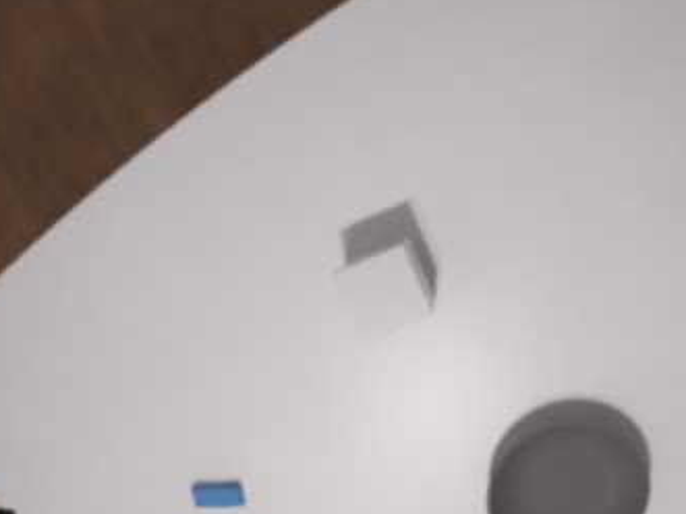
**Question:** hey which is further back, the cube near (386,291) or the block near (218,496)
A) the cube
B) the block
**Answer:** B)

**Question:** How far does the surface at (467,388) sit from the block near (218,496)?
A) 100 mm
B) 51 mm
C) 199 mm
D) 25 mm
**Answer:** C)

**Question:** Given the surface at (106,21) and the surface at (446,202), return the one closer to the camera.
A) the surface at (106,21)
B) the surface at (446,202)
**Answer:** B)

